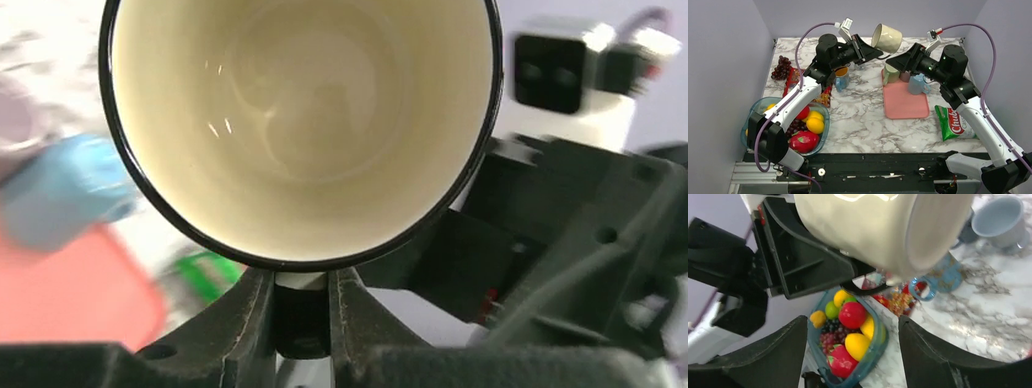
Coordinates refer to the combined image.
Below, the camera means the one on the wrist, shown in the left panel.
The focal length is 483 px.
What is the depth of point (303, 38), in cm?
14.4
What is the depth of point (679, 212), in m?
0.249
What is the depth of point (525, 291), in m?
0.175
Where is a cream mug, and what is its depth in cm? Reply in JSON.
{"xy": [299, 71], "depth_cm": 14.7}
